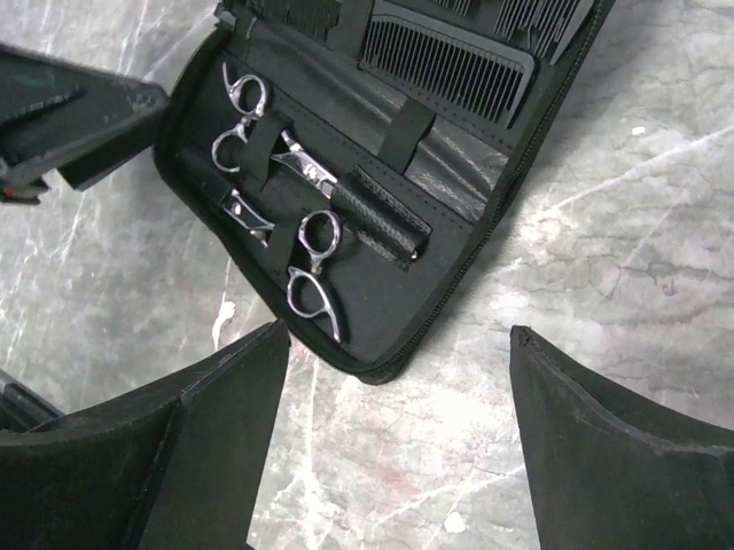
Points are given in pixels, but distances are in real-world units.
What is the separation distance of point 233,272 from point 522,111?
0.631 feet

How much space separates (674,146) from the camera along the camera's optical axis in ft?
0.557

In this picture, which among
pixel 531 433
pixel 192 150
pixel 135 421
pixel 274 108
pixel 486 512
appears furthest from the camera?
pixel 192 150

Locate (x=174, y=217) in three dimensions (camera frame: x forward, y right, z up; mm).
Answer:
(340, -125, 38)

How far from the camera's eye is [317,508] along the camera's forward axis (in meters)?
0.266

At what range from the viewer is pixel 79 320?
40.8 centimetres

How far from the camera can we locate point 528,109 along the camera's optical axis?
0.187 meters

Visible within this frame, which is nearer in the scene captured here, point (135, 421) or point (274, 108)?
point (135, 421)

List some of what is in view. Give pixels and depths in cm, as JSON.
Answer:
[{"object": "black comb", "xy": [447, 57], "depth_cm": 20.2}]

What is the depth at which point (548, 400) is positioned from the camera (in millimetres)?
99

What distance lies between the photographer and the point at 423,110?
218 millimetres

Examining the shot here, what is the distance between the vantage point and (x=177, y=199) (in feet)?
1.108

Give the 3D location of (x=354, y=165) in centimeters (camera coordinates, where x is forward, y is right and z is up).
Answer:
(24.2, -0.5, 5.3)

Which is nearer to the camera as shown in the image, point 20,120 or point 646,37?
point 646,37

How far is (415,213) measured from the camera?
8.78 inches

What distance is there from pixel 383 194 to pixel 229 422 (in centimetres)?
14.7

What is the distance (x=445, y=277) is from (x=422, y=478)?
9.5 cm

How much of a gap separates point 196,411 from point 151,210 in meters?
0.295
